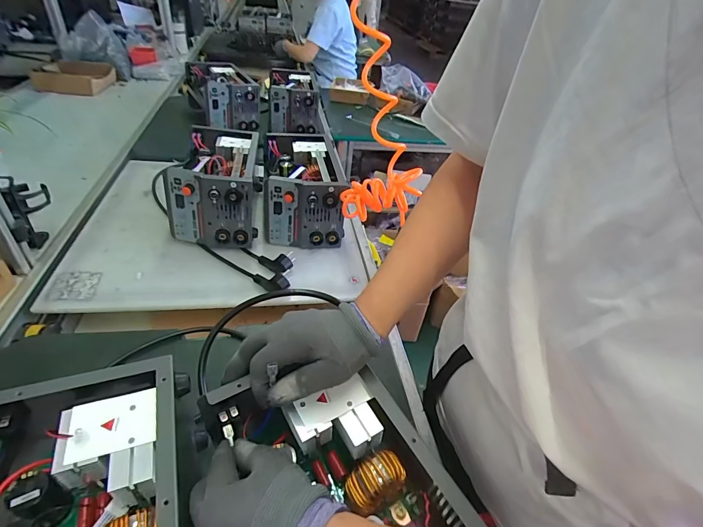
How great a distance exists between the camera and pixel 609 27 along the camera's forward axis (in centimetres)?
18.4

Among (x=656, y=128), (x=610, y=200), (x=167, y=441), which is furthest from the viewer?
(x=167, y=441)

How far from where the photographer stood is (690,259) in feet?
0.535

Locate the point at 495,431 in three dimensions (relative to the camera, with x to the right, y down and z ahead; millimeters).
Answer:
(120, 139, 314)

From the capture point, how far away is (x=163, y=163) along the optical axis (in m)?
1.057

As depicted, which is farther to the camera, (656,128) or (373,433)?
(373,433)

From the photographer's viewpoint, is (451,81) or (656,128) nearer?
(656,128)

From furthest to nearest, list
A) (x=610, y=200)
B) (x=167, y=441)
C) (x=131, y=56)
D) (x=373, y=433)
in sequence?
1. (x=131, y=56)
2. (x=373, y=433)
3. (x=167, y=441)
4. (x=610, y=200)

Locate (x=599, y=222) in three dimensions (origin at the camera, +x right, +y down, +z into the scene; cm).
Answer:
(13.1, -2.1, 20.0)

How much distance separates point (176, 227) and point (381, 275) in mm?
556

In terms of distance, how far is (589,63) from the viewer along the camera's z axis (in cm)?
19.4

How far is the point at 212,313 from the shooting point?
690 millimetres

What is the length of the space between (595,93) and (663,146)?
0.043 metres

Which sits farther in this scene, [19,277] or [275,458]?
[19,277]

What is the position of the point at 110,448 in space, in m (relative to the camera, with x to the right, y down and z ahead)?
(-0.202, 0.155, 0.317)

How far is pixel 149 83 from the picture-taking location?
1.614 m

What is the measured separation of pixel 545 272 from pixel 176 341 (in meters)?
0.543

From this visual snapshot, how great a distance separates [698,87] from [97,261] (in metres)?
0.856

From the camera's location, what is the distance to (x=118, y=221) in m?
0.835

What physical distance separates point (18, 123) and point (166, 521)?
114.9 cm

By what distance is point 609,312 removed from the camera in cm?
19.9

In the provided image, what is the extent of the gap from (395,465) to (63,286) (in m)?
0.659

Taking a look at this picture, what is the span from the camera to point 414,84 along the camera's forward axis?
1684 mm
